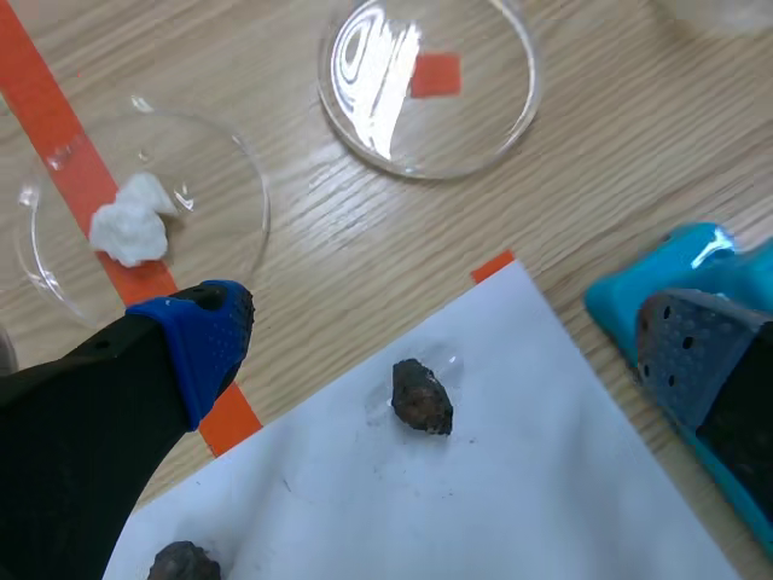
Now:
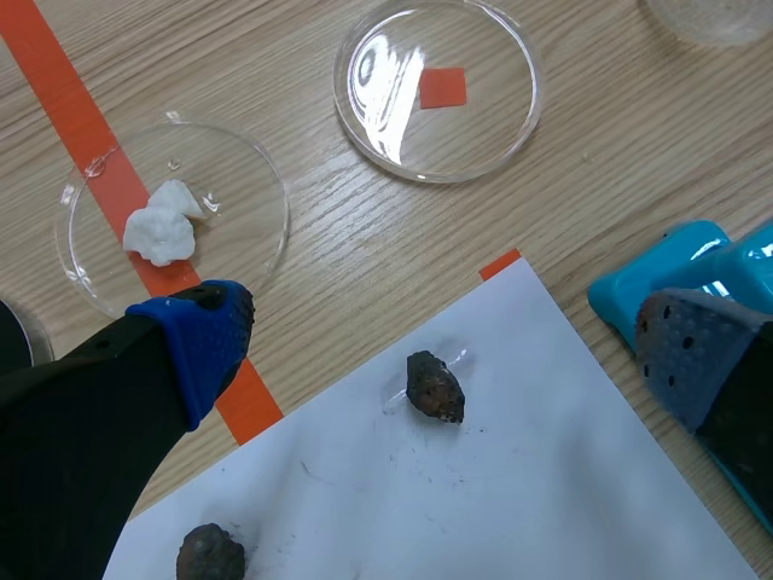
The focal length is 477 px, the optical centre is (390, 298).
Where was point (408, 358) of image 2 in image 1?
[394, 366]
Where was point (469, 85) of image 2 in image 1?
[463, 72]
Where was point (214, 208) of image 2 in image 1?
[188, 204]
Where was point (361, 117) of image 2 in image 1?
[346, 107]
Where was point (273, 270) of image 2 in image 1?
[251, 271]
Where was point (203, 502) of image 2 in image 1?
[177, 517]
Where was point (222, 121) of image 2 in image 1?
[197, 109]
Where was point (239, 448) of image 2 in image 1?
[215, 460]
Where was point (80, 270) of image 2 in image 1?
[44, 270]
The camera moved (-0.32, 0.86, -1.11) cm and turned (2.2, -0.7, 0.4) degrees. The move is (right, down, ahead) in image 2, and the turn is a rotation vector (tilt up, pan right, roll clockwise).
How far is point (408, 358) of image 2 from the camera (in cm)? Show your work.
Match in image 1: (394, 366)
Lens distortion: small
Corrected for the turn = (394, 366) rotated by (-2.2, 0.7, -0.4) degrees = (400, 385)
Disparity in y = 385 − 358 = 27 px
Pixels from centre = 385 − 298 = 87 px
Depth = (focal length × move down − pixels from centre × move ahead) ÷ disparity = (477 × 0.86 − 87 × (-1.11)) ÷ 27 = (410.22 − (-96.57)) ÷ 27 = 506.79 ÷ 27 = 18.8 cm
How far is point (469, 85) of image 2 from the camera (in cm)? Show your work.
Match in image 1: (463, 72)
Lens distortion: small
Corrected for the turn = (463, 72) rotated by (-2.2, 0.7, -0.4) degrees = (466, 93)
Disparity in y = 93 − 85 = 8 px, too small to triangulate
Depth by eye ≈ 21.5 cm
